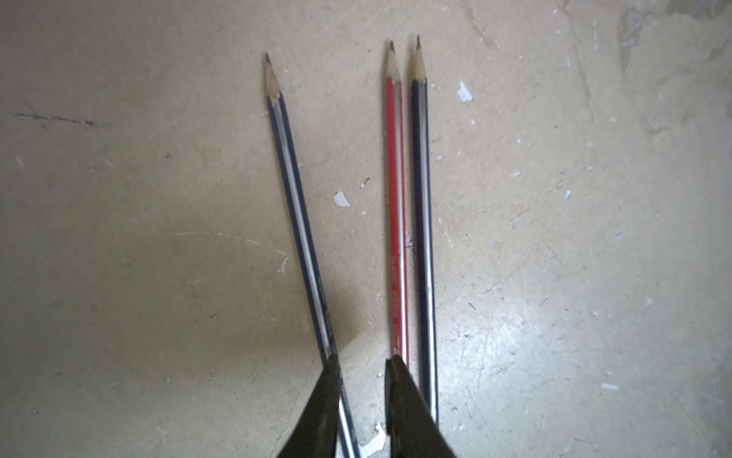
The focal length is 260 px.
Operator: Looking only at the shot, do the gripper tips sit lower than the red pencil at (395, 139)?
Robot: Yes.
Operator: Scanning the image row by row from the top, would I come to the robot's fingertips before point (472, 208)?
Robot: No.
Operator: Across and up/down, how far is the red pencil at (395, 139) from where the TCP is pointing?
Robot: 1.3 centimetres to the right, 6.9 centimetres up.
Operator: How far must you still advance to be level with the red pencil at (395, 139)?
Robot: Around 5.4 centimetres.
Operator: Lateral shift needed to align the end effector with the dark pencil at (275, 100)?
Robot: 3.8 centimetres to the left.
